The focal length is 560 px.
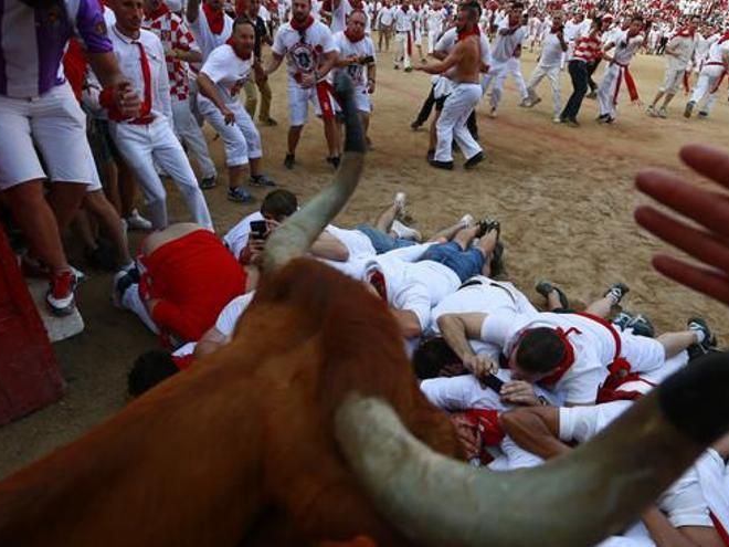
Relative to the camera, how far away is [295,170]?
932 centimetres

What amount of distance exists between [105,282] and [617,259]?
239 inches

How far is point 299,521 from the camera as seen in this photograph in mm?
1328

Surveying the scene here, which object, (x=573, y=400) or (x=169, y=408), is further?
(x=573, y=400)

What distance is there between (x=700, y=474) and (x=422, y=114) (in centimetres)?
976

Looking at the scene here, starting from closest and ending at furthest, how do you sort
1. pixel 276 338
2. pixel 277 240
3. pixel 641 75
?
pixel 276 338 < pixel 277 240 < pixel 641 75

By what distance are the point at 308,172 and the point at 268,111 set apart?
10.8 ft

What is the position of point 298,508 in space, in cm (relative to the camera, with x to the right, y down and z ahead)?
(-15, 55, 132)

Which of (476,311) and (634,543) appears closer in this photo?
(634,543)

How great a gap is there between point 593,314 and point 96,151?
530 cm

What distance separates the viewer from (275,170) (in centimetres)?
922

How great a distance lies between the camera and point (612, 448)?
0.90m

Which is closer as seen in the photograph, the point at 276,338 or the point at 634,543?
the point at 276,338

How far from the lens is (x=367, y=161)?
9.89 m

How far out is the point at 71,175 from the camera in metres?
4.29

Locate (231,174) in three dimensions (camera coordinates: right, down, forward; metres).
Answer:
(-1.85, -1.38, 7.81)

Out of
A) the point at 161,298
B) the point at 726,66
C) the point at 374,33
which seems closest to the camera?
the point at 161,298

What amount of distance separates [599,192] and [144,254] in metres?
7.58

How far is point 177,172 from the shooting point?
593 cm

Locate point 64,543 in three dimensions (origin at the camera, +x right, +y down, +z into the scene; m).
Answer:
(-0.61, 0.55, 1.15)

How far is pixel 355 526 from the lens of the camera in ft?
4.15

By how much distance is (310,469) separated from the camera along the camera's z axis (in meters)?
1.32

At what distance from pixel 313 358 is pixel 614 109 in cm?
1601
